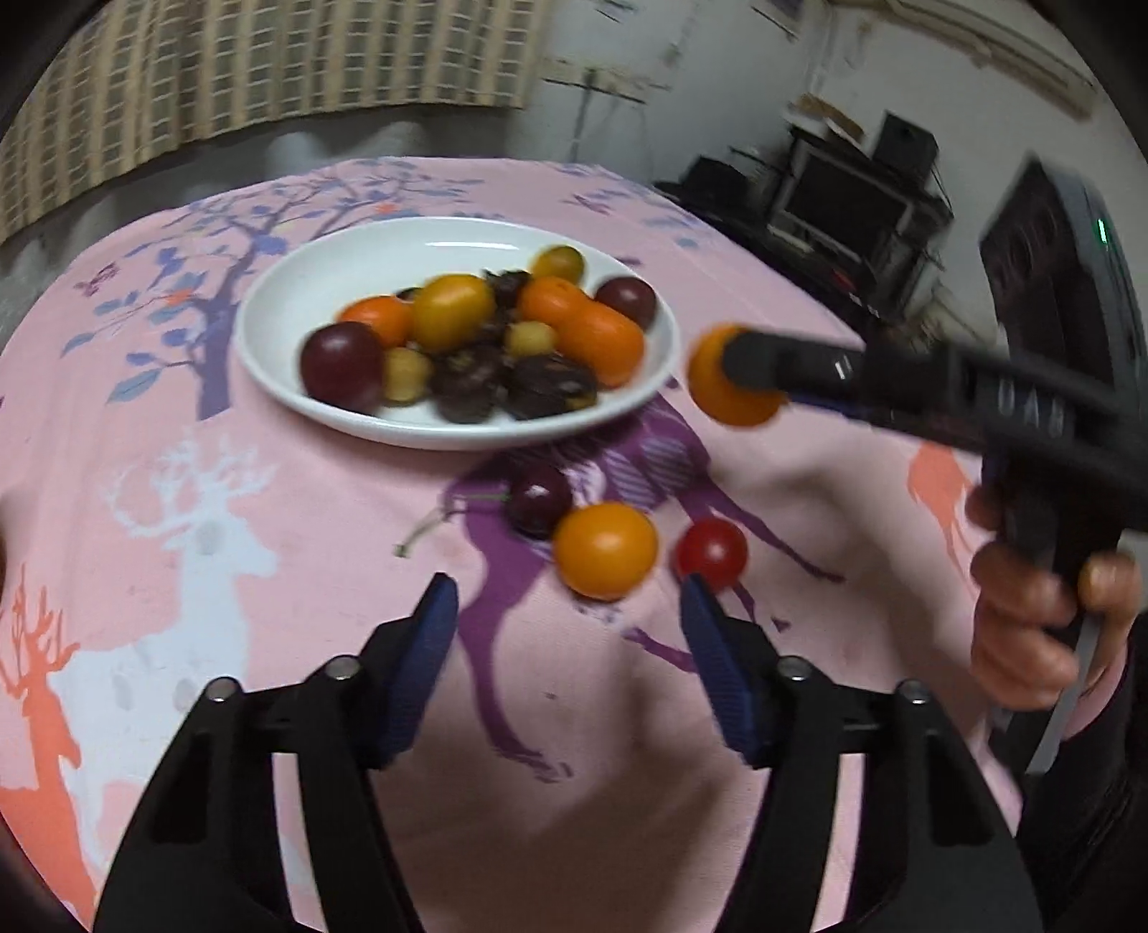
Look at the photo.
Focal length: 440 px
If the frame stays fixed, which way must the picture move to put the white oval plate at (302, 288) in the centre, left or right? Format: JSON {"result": "right"}
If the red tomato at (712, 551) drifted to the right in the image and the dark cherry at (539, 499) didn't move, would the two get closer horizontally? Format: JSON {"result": "no"}
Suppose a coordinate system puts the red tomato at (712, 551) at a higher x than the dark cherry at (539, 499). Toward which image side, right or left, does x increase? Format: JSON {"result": "right"}
